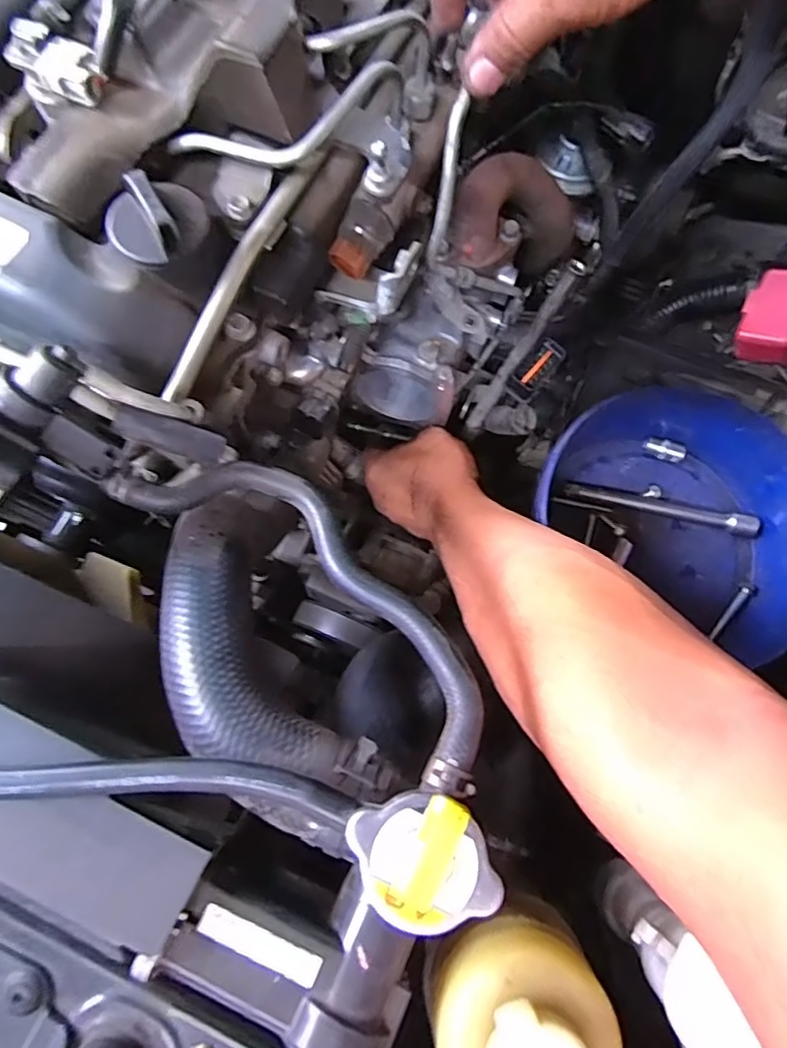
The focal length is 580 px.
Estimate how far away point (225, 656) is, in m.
0.251
